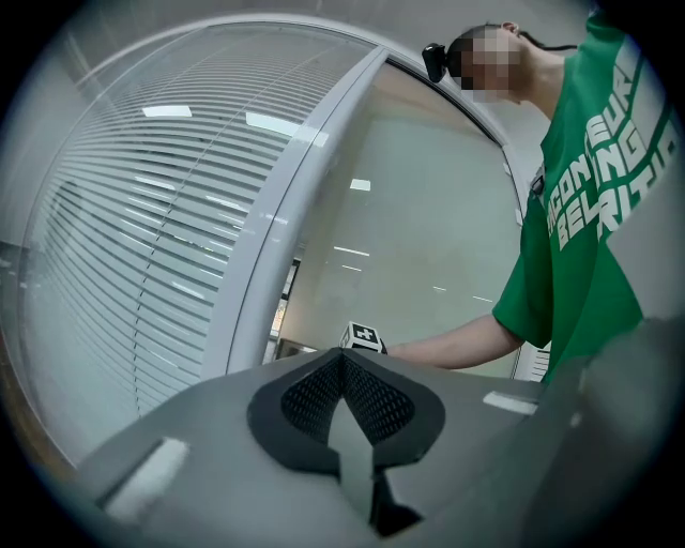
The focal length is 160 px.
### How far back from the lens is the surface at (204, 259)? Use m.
0.167 m

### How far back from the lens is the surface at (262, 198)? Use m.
0.185 m

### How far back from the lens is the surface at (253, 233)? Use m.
0.179 m

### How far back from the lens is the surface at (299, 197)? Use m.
0.191 m

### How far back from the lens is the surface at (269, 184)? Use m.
0.188 m

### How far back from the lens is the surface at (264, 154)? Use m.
0.192 m

